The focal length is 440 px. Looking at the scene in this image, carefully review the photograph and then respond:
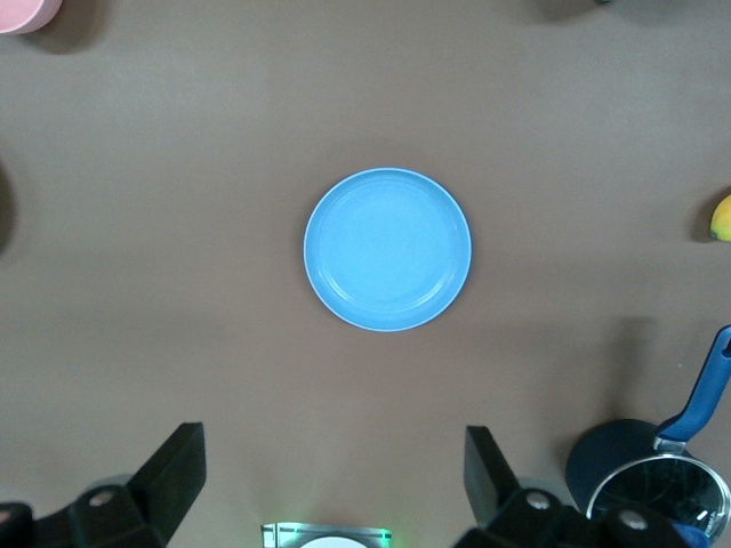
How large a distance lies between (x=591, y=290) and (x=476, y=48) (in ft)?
1.042

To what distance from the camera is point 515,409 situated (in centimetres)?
59.3

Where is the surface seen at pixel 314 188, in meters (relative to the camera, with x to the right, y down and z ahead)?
(-0.064, -0.103, 0.526)

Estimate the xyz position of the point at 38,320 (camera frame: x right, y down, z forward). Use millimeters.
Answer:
(-438, 59, 580)

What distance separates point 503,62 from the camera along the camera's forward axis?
48.3 cm

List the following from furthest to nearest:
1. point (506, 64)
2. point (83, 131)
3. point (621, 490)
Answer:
point (621, 490) → point (83, 131) → point (506, 64)

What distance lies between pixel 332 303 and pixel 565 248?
0.957 ft

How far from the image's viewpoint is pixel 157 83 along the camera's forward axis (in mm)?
500

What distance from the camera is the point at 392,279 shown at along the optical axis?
546 mm

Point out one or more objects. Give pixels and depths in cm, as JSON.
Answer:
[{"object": "blue plate", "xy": [388, 249], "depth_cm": 53.8}]

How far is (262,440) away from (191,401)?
0.366 ft

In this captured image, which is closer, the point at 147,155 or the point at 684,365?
the point at 147,155

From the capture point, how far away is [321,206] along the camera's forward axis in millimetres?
518

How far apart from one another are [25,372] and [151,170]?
343 mm

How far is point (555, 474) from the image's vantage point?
0.618 metres

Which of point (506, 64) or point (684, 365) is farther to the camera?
point (684, 365)

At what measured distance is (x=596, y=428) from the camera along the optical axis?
594mm

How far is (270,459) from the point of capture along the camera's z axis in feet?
2.053
